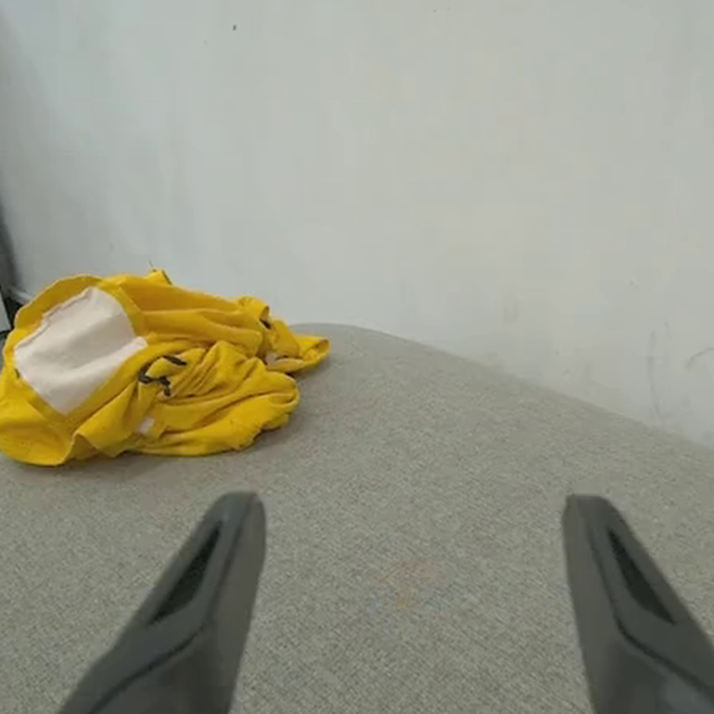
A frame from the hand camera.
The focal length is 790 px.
Q1. Is the breadth of the yellow garment near (148, 366) smaller than 0.04 meters?
A1. no

Q2. Work out how long the yellow garment near (148, 366) is. In m, please.
A2. 0.208

Q3. Can you tell how far the yellow garment near (148, 366) is from the camera in m?
A3. 0.417

